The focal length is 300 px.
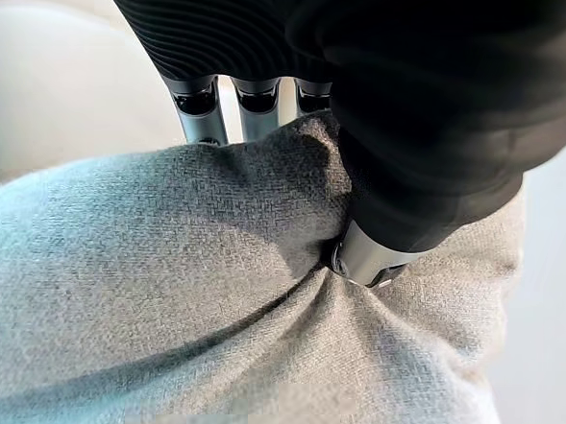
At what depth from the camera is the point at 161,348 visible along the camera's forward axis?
0.079m

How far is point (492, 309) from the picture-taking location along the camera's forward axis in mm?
109

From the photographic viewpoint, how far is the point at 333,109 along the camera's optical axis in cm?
6.7

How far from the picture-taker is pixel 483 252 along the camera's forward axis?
0.360 feet

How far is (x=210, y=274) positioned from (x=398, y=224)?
4.8 cm

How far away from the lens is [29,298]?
7.9cm

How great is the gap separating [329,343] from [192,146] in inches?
2.77

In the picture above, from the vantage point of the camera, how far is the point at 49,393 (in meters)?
0.081

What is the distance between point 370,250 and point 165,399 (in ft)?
0.221

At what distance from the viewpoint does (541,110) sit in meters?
0.045

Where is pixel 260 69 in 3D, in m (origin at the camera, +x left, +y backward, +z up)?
(0.006, -0.087, 0.040)

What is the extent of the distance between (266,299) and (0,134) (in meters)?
0.386

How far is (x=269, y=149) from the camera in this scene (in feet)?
0.263

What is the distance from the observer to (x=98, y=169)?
8.0 centimetres

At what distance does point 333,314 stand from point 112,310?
0.208 feet

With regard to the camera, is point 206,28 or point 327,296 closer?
point 206,28

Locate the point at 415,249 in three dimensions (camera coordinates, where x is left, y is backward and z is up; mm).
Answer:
(-33, -74, -10)

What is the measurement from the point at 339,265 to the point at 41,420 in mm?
96

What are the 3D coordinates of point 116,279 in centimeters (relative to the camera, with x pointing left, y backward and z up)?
(4.3, -7.6, -1.7)

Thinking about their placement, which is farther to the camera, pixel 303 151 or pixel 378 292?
pixel 378 292

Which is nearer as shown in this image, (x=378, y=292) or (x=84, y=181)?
(x=84, y=181)
